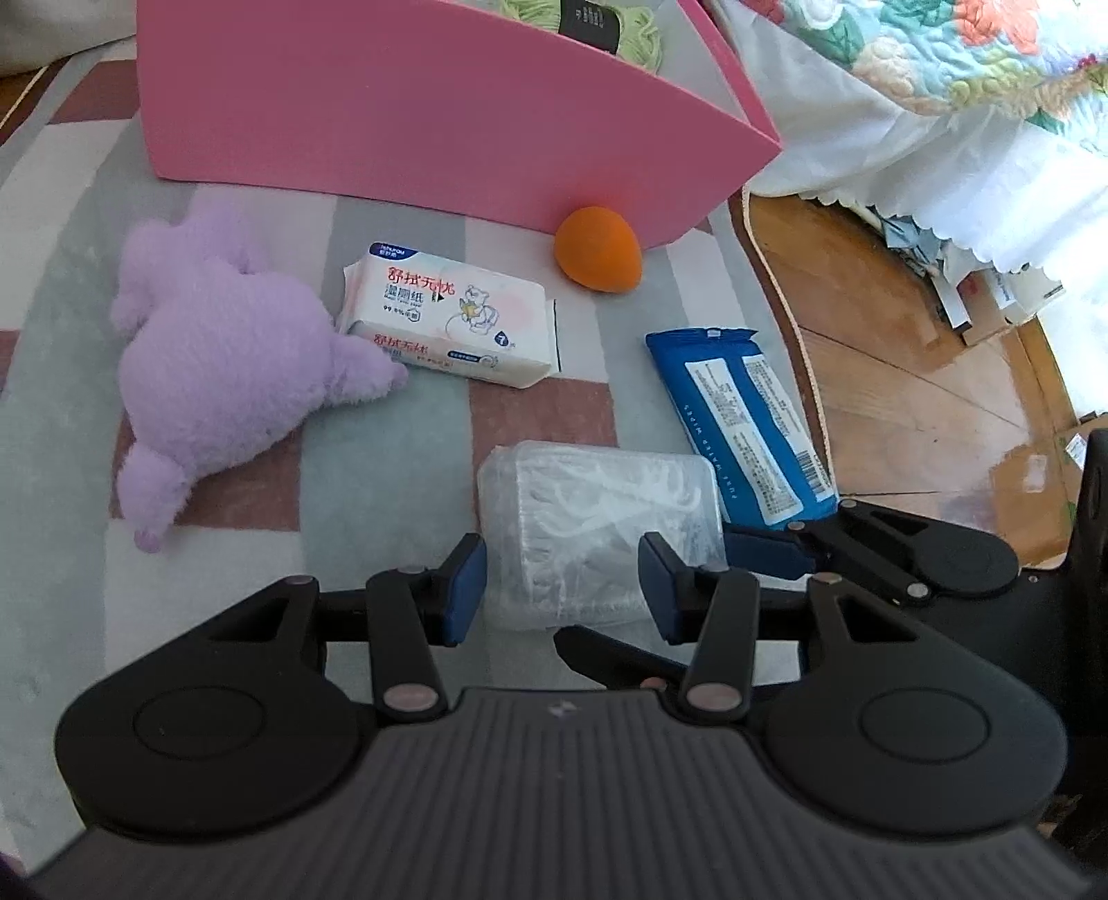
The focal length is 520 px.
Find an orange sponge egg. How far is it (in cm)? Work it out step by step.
Location: (597, 251)
Opposite edges: (554, 249), (640, 249)
Apparent size = 640 − 554 = 86 px
True size ≈ 4.2 cm
Distance = focal length × true size ÷ apparent size = 520 × 4.2 ÷ 86 = 25.4 cm
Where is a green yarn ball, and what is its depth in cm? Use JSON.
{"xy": [640, 41], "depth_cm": 26.7}
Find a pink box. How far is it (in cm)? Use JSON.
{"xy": [440, 104], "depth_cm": 16.8}
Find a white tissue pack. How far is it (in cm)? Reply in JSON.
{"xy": [440, 313], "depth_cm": 18.6}
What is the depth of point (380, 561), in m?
0.163
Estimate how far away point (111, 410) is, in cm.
13.1
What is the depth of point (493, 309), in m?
0.199
